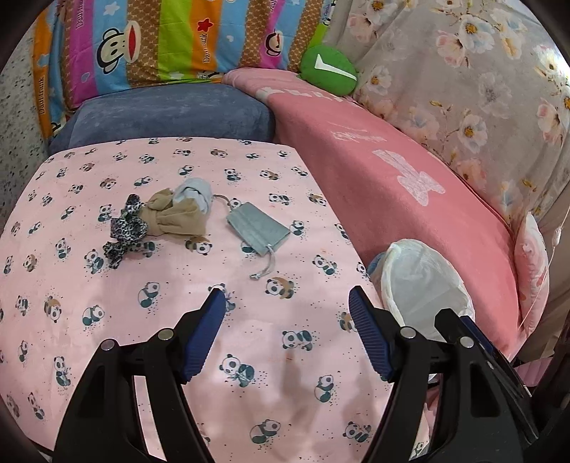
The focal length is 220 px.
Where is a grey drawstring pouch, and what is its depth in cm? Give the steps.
Position in the image: (258, 228)
Opposite edges: (244, 243), (286, 227)
Apparent size = sqrt((286 - 244)^2 + (243 - 227)^2) = 45 px
Actual size ≈ 6.1 cm
Depth = focal length * actual size / apparent size = 220 * 6.1 / 45 = 29.8 cm
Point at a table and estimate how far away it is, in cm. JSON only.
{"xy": [150, 321], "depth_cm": 18.5}
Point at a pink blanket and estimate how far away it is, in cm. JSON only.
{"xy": [409, 199], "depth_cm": 44.9}
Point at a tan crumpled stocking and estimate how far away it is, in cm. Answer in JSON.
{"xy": [175, 218], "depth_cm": 23.2}
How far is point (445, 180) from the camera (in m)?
0.66
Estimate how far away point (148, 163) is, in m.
0.33
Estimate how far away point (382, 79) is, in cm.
88.8
